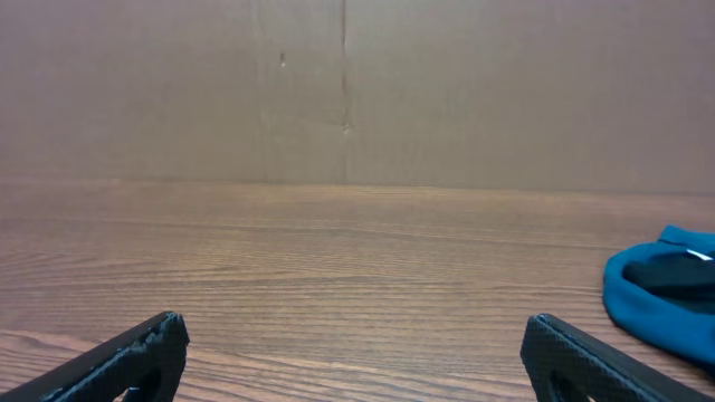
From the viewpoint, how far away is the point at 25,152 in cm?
71.0

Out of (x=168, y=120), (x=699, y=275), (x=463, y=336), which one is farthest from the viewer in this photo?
(x=168, y=120)

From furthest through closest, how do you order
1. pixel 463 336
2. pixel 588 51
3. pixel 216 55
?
pixel 216 55 → pixel 588 51 → pixel 463 336

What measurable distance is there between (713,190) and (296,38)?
2.313 feet

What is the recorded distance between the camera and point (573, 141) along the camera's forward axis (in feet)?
1.885

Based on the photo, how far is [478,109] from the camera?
0.575 m

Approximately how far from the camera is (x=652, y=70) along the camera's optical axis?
20.63 inches

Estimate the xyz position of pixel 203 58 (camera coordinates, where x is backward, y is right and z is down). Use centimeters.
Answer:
(-59.5, -24.8, -23.3)

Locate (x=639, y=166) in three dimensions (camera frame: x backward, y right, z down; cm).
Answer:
(-57.6, 45.8, -5.2)

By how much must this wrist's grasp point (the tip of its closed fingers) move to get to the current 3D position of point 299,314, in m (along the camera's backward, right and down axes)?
(-0.266, -0.054, 0.079)

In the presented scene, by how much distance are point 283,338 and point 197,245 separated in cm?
21.7

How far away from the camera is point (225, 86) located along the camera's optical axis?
0.609 m

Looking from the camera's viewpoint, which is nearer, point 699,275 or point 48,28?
point 699,275

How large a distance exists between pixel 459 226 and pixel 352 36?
0.329 meters

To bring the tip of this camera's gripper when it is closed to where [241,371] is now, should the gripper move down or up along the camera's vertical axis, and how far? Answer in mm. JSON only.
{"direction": "down", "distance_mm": 109}

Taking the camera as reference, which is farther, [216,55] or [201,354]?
[216,55]

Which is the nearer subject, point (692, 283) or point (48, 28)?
point (692, 283)

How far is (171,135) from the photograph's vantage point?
2.155 ft

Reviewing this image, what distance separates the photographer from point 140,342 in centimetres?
7.6

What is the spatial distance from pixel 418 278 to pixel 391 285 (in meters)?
0.033

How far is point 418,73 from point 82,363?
57.0 cm

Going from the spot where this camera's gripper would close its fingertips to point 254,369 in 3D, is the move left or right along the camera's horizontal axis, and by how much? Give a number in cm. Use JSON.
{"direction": "left", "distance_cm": 8.4}

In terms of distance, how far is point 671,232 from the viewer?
0.454 m

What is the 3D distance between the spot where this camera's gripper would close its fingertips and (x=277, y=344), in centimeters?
25.9

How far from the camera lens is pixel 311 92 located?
0.597m

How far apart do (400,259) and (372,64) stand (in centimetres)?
31.4

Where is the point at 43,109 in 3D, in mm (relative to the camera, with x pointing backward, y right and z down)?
(-668, -579, -167)
